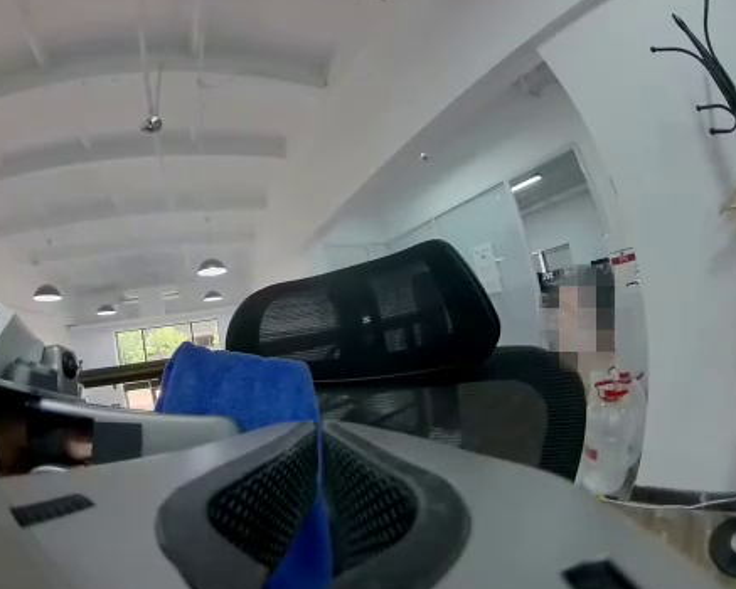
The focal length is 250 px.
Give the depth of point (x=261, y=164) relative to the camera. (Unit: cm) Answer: Estimated at 350 cm.
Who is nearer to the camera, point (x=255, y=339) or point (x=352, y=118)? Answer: Point (x=255, y=339) sits closer.
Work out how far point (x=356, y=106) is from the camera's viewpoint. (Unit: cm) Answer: Close to 199 cm.
